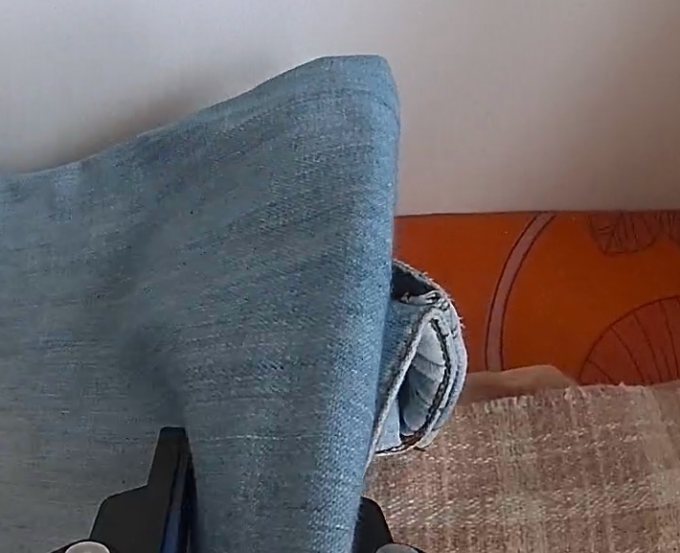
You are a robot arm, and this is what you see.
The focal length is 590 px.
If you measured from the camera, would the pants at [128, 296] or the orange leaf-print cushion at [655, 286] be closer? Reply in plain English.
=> Of the two, the pants at [128, 296] and the orange leaf-print cushion at [655, 286], the one nearest the camera is the pants.
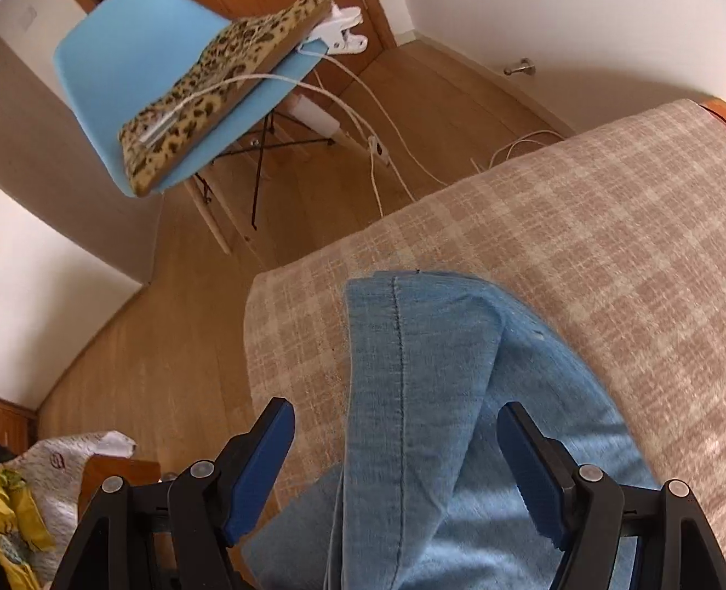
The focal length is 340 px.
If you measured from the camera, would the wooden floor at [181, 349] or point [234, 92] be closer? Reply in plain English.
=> Of the two, the wooden floor at [181, 349] and point [234, 92], the one nearest the camera is point [234, 92].
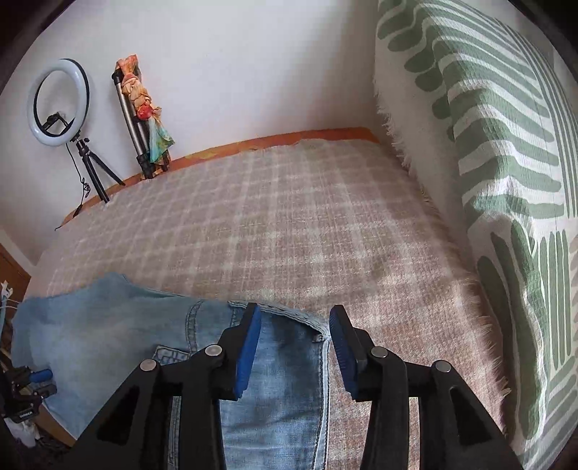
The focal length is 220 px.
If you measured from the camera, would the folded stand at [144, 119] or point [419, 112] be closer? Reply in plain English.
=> Of the two, the folded stand at [144, 119] and point [419, 112], the one nearest the camera is point [419, 112].
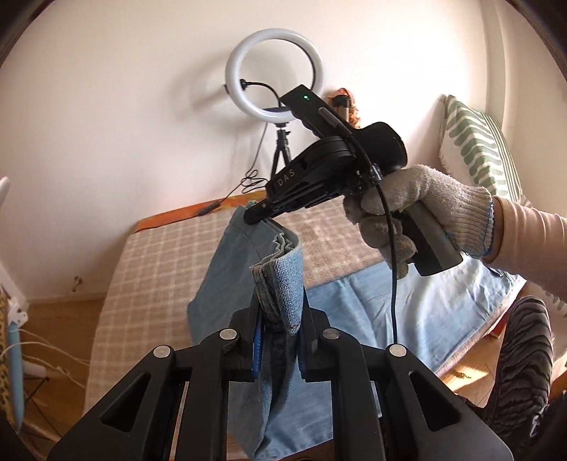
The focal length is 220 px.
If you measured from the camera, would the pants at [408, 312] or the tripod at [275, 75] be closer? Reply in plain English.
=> Of the two, the pants at [408, 312] and the tripod at [275, 75], the one nearest the camera is the pants.
